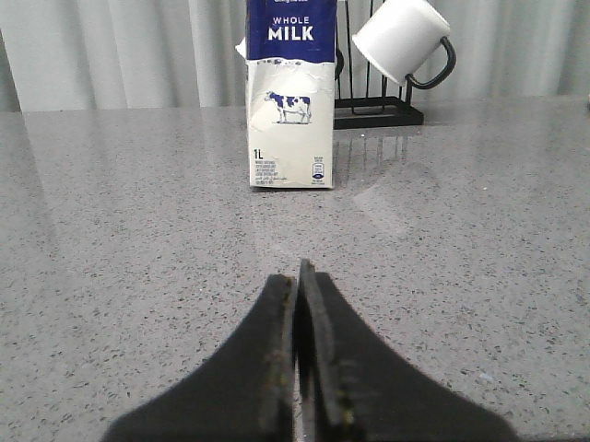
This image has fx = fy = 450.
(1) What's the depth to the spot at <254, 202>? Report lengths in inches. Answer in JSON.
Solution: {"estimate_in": 15}
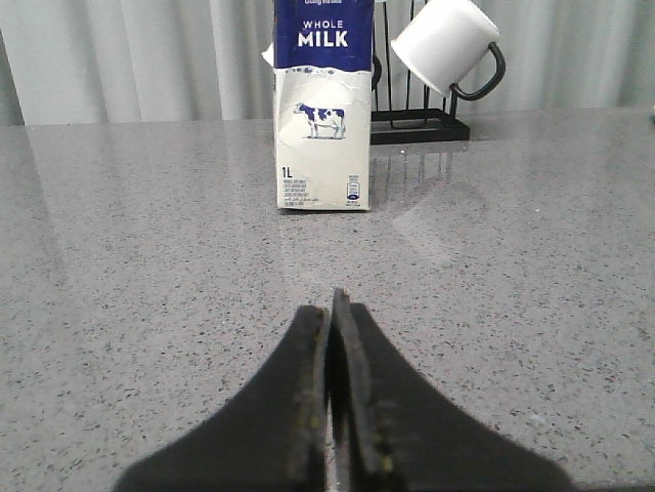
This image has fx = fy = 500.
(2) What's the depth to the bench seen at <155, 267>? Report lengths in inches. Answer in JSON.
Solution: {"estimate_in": 13}
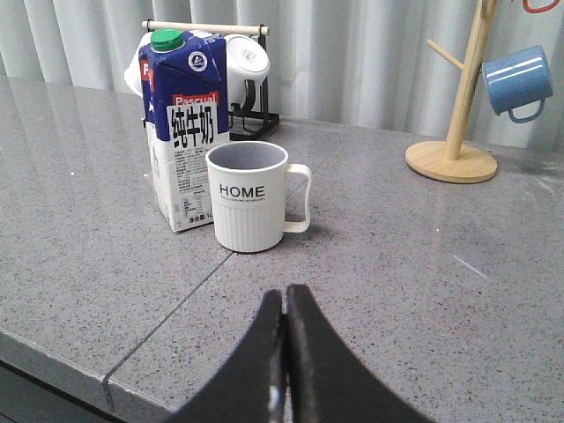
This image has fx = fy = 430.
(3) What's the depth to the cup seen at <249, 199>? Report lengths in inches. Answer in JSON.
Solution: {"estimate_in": 16}
